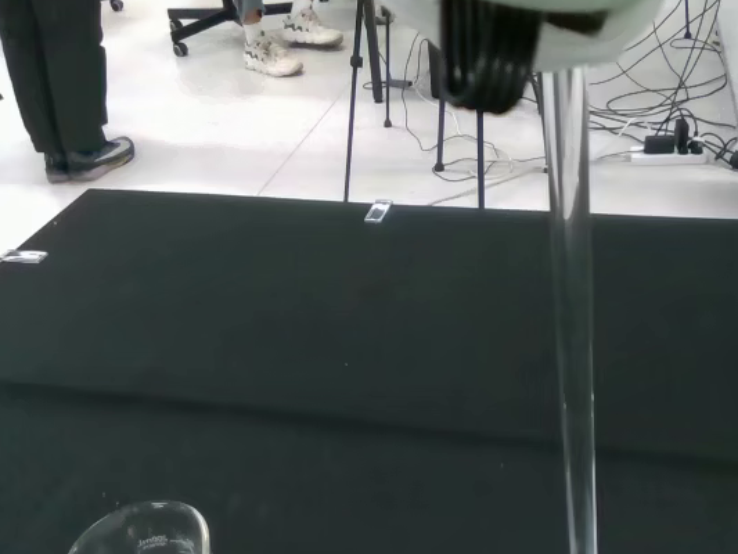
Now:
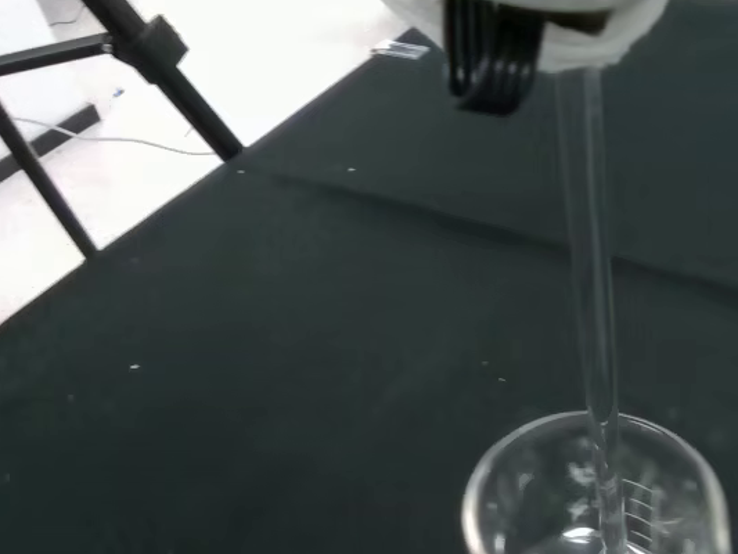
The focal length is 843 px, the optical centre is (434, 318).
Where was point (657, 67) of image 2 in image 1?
[231, 255]
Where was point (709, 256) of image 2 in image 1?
[263, 391]
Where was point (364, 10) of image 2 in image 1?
[3, 183]
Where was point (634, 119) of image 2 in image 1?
[214, 297]
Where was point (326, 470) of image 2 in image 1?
out of view
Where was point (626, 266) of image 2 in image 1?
[207, 406]
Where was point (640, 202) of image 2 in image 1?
[217, 359]
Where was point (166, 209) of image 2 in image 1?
out of view
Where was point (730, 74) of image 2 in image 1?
[282, 256]
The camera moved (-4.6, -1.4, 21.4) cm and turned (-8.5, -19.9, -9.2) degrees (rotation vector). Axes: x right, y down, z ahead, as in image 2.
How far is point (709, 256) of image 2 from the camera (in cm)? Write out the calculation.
In image 1: (263, 391)
Lens distortion: small
Without the rotation = (263, 391) rotated by (8.5, 19.9, 9.2) degrees = (559, 260)
Parallax in x = 559 − 709 = -150 px
Pixels from centre = 559 − 434 = 125 px
Depth = (focal length × move right − pixels from centre × move ahead) ÷ parallax = (843 × (-4.6) − 125 × 21.4) ÷ (-150) = (-3877.8 − 2675) ÷ (-150) = -6552.8 ÷ (-150) = 43.7 cm
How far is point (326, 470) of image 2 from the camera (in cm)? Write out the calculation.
In image 1: out of view, so can't triangulate
Estimated depth ≈ 37.3 cm
